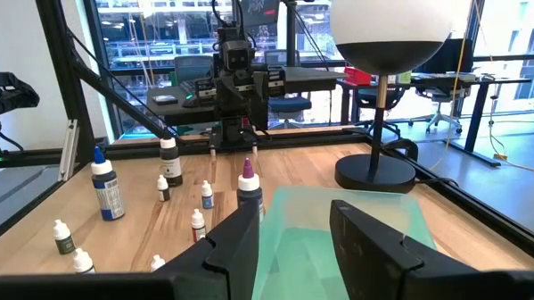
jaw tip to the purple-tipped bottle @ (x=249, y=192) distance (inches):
10.4
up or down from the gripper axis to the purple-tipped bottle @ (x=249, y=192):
down
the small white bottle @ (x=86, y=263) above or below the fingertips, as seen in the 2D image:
below
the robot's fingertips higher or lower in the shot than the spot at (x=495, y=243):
higher
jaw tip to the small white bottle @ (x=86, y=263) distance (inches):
12.8
